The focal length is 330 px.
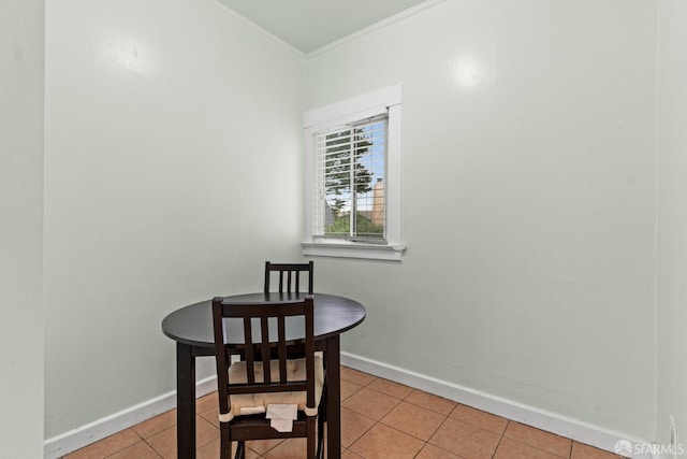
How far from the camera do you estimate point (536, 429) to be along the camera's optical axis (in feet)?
6.31

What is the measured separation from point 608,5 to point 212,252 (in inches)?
110

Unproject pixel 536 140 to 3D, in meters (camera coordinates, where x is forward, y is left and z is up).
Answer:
(1.94, -1.15, 0.53)

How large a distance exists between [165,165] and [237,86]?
2.90 ft

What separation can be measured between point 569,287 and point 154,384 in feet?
8.45

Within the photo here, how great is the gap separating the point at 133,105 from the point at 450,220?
2149 millimetres

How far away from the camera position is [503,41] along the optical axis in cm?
204

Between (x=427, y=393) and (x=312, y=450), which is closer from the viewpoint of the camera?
(x=312, y=450)

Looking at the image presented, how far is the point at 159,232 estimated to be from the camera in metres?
2.10

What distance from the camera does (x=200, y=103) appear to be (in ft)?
7.59

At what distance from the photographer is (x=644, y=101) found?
1650 millimetres

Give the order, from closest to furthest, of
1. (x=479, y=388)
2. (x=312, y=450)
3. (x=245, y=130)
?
(x=312, y=450) < (x=479, y=388) < (x=245, y=130)

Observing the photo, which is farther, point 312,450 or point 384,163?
point 384,163

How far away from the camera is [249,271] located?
2.63 meters

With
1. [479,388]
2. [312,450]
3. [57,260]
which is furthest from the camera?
[479,388]

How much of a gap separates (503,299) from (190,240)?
2115mm

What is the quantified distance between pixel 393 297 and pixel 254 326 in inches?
50.3

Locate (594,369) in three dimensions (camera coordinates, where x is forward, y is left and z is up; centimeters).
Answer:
(179, -137, -76)

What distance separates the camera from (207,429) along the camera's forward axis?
1936 millimetres

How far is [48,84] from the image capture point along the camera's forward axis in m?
1.66

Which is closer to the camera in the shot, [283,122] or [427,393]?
[427,393]

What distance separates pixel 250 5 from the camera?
243cm

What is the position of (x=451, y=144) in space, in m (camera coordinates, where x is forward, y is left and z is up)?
(2.26, -0.75, 0.59)
